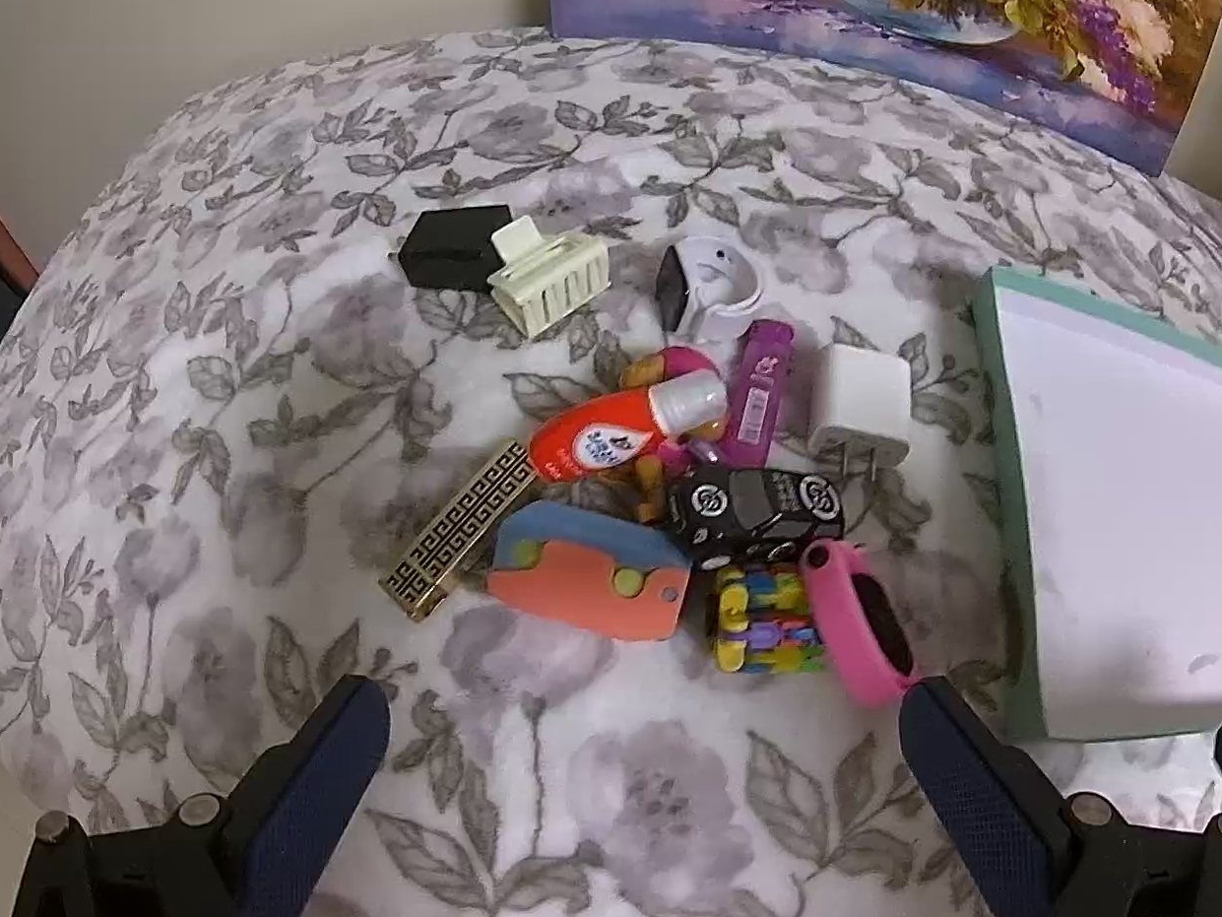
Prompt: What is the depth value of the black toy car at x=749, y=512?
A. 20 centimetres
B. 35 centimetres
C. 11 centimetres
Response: A

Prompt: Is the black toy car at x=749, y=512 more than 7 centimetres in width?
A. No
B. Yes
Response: A

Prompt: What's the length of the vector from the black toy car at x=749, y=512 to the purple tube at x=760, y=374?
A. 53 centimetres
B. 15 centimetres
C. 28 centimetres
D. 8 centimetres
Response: D

